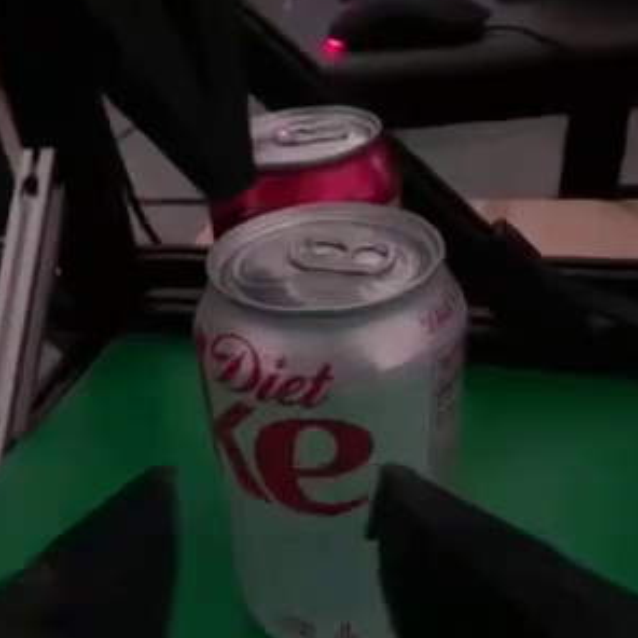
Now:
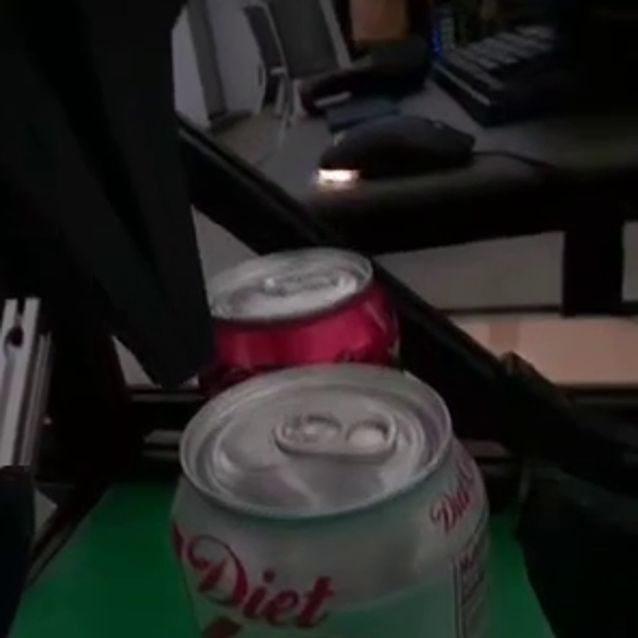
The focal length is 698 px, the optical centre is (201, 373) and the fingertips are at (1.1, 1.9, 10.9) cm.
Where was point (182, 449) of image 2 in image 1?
[208, 268]
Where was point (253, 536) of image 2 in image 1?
[270, 332]
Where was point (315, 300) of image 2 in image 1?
[327, 150]
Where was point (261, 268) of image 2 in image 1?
[280, 120]
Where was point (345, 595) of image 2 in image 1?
[343, 380]
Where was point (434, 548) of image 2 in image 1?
[419, 346]
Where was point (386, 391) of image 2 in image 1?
[388, 224]
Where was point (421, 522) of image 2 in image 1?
[410, 324]
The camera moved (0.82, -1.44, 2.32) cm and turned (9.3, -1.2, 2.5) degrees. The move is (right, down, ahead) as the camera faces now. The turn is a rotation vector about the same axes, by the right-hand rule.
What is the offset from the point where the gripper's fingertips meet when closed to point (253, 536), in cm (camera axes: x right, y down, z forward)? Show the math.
Match in image 1: (270, 332)
Lens distortion: small
Without the rotation = (270, 332) rotated by (-9.3, 1.2, -2.5) degrees = (286, 442)
Disparity in y = 442 − 536 = -94 px
Pixels from centre = 442 − 373 = 69 px
Depth = (focal length × move down − pixels from centre × move ahead) ÷ disparity = (698 × (-1.44) − 69 × 2.32) ÷ (-94) = (-1005.12 − 160.08) ÷ (-94) = -1165.2 ÷ (-94) = 12.4 cm
Right of the camera = (x − centre x) × depth ÷ focal length = (253 − 201) × 12.4 ÷ 698 = 0.9 cm
Down from the camera = (y − centre y) × depth ÷ focal length = (536 − 373) × 12.4 ÷ 698 = 2.9 cm
From the fingertips = (right, down, depth) − fingertips = (0.9, 2.9, 12.4) − (1.1, 1.9, 10.9) = (-0.2, 1.0, 1.5) cm
Would closing now pinch that exact spot? maybe
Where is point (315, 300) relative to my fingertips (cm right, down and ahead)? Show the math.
Match in image 1: (327, 150)
Lens distortion: small
Without the rotation = (327, 150) rotated by (-9.3, 1.2, -2.5) degrees = (330, 264)
Disparity in y = 264 − 300 = -36 px
Pixels from centre = 264 − 373 = -109 px
Depth = (focal length × move down − pixels from centre × move ahead) ÷ disparity = (698 × (-1.44) − (-109) × 2.32) ÷ (-36) = (-1005.12 − (-252.88)) ÷ (-36) = -752.24 ÷ (-36) = 20.9 cm
Right of the camera = (x − centre x) × depth ÷ focal length = (315 − 201) × 20.9 ÷ 698 = 3.4 cm
Down from the camera = (y − centre y) × depth ÷ focal length = (300 − 373) × 20.9 ÷ 698 = -2.2 cm
From the fingertips = (right, down, depth) − fingertips = (3.4, -2.2, 20.9) − (1.1, 1.9, 10.9) = (2.3, -4.1, 10.0) cm
Would closing now pinch that exact spot? no
